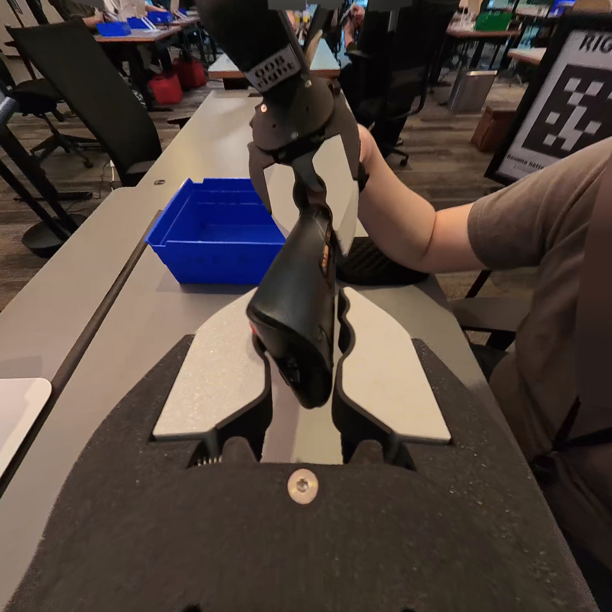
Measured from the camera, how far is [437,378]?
0.256 ft

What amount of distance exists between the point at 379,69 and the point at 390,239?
5.929 feet

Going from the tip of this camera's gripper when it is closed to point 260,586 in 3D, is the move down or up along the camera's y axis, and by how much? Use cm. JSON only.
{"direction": "down", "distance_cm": 4.9}

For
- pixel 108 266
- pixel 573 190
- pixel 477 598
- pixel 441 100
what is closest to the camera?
pixel 477 598

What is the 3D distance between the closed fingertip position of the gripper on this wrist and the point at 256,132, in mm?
164

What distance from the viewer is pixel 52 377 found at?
357mm

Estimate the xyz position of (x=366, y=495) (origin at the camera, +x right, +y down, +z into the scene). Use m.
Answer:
(0.011, 0.036, 0.048)

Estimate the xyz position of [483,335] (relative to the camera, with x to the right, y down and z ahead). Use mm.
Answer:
(836, 137, 1211)

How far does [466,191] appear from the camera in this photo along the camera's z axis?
6.846ft

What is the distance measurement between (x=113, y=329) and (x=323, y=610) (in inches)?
18.99

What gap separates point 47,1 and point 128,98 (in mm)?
3753

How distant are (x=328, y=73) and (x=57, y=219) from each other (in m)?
1.962

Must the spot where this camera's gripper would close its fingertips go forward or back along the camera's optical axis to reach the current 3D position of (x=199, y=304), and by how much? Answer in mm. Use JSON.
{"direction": "forward", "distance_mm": 297}

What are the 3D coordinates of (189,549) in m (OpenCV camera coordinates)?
(-0.019, 0.039, 0.041)

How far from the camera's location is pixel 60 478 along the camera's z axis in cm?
28.3

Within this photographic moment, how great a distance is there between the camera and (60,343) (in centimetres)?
39.2

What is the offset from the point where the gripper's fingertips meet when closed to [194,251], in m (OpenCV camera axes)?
(-0.174, -0.077, 0.257)

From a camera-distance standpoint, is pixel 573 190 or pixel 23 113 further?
pixel 23 113

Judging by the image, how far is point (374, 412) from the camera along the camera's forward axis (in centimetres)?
6.8

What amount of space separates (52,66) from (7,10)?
21.575ft

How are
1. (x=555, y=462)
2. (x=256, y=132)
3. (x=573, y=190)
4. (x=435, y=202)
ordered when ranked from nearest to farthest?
(x=256, y=132)
(x=573, y=190)
(x=555, y=462)
(x=435, y=202)

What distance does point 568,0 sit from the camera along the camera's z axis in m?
3.394

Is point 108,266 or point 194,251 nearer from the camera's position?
point 194,251

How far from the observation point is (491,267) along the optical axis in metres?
0.371

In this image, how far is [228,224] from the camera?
58.7 cm

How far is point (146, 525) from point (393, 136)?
264.8 centimetres

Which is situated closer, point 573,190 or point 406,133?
point 573,190
